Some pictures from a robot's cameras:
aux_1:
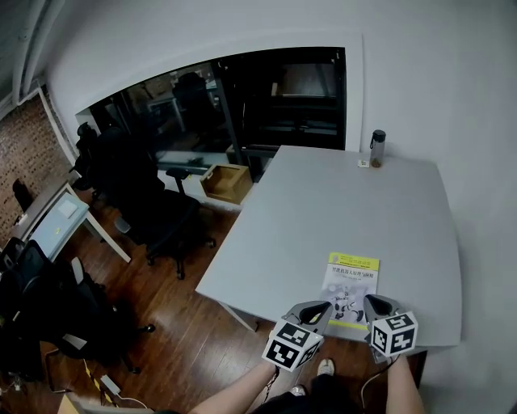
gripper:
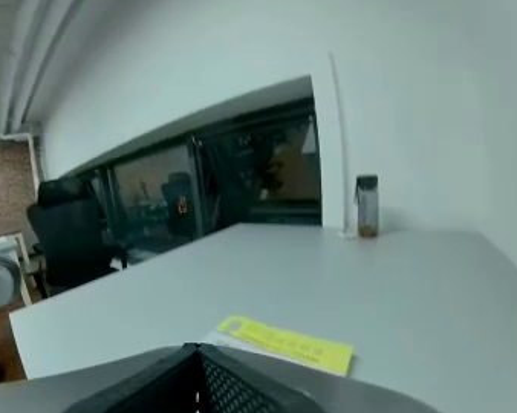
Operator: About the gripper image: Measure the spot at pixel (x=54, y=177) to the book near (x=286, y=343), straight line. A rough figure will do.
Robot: Close to 3.75 m.
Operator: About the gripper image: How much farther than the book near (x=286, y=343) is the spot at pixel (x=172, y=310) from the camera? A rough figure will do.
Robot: 0.11 m behind.
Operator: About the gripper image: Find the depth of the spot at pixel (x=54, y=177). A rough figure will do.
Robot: Its depth is about 2.52 m.
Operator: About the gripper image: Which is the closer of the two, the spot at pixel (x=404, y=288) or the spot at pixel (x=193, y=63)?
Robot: The spot at pixel (x=404, y=288), by the look of it.
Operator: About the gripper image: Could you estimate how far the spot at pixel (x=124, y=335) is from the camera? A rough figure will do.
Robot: Estimated at 0.30 m.
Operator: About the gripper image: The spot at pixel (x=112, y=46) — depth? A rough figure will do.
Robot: It's roughly 1.43 m from the lens.
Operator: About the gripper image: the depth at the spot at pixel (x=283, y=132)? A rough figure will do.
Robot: That's 1.35 m.
